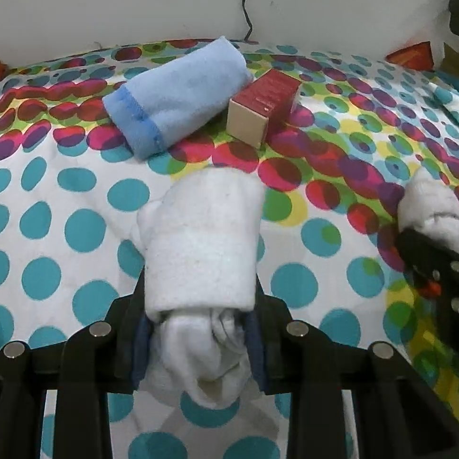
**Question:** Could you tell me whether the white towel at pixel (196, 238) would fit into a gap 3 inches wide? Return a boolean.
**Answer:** true

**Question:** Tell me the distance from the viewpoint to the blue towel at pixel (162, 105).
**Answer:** 6.9 inches

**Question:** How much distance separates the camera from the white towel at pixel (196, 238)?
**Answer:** 3.6 inches

